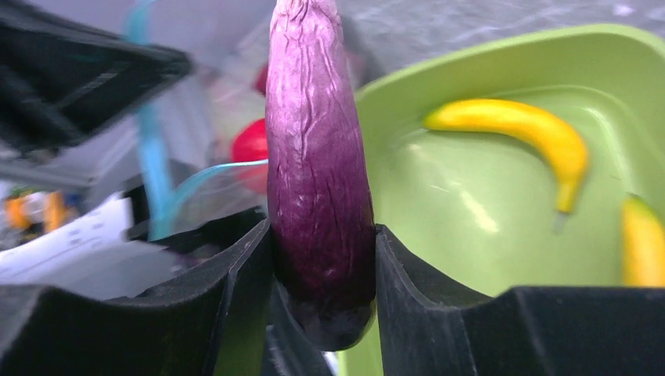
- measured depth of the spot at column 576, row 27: 10.6 inches
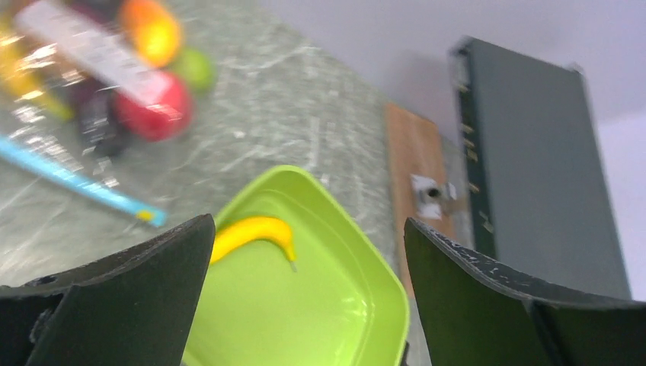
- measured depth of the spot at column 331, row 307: 21.4 inches
